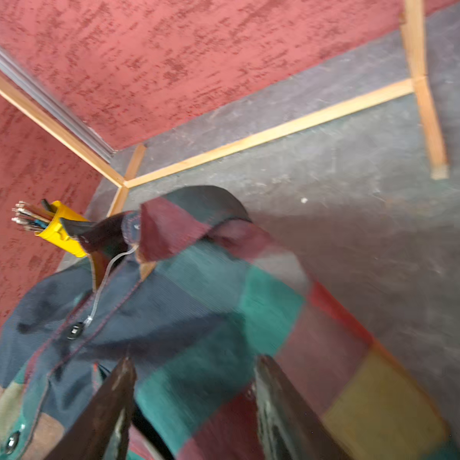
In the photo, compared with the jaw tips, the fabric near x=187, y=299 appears higher.
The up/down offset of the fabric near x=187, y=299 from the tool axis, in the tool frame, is 0.04 m down.
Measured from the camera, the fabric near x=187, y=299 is 0.19 m away.
